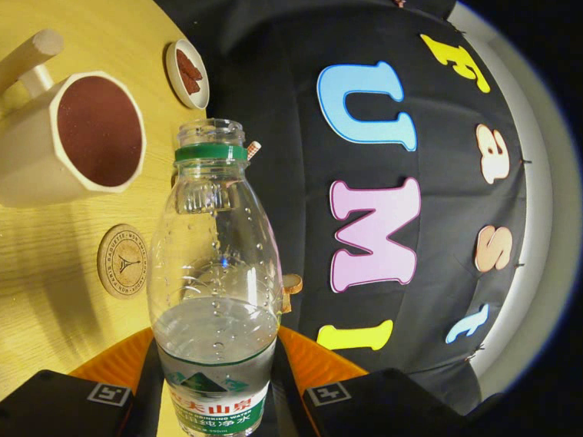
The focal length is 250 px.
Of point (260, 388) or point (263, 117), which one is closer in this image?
point (260, 388)

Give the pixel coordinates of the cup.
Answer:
(64,138)

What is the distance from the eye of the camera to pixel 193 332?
0.273 feet

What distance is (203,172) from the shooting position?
9.3cm

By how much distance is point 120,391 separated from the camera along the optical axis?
49 millimetres

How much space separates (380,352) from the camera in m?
0.773

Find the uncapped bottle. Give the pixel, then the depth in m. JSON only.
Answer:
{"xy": [213, 275], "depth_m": 0.087}

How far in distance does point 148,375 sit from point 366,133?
29.10 inches

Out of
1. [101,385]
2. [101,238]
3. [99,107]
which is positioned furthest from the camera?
[101,238]

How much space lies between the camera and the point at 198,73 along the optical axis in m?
0.509

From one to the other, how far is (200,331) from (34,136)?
0.381 ft

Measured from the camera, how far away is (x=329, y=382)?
0.259ft

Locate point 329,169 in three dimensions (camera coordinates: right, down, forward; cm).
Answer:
(10.7, -15.0, 66.9)

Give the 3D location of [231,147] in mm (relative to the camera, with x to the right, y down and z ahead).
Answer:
(-23, -33, 96)

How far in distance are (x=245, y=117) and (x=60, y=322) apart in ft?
2.227

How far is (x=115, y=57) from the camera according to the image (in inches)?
8.50

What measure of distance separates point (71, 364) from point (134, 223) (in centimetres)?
20.2

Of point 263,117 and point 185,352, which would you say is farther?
point 263,117

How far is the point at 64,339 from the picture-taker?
0.382 feet
